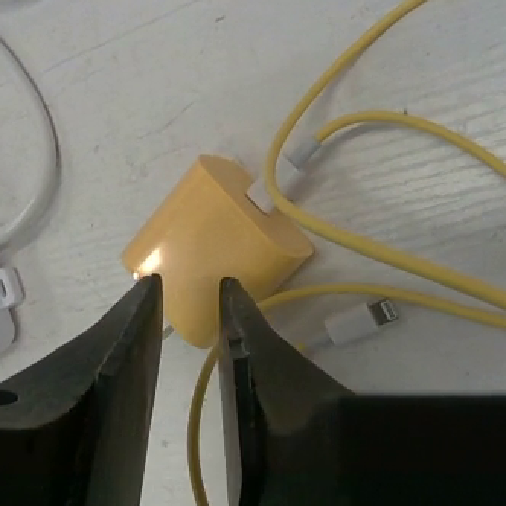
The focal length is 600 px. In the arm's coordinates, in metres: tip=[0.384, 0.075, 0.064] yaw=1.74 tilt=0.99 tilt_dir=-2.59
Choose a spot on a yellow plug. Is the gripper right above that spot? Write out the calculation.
Yellow plug: pixel (208, 233)
Where the gripper would land: (220, 287)
Gap right in the picture ≈ -0.007 m
Gap up in the picture ≈ 0.014 m
Picture right, in the arm's axes = (cos(yaw), sin(yaw)) = (cos(1.74), sin(1.74)) = (-0.168, 0.986)
Picture up, in the arm's axes = (-sin(yaw), cos(yaw)) = (-0.986, -0.168)
Move = gap right × picture right + gap up × picture up = -0.007 × (-0.168, 0.986) + 0.014 × (-0.986, -0.168) = (-0.013, -0.009) m
Target = tip + move = (0.384, 0.075) + (-0.013, -0.009) = (0.371, 0.066) m
Length of the move = √((-0.013)² + (-0.009)²) = 0.016 m
Lined up (within 0.02 m)? 0.016 < 0.02, so yes
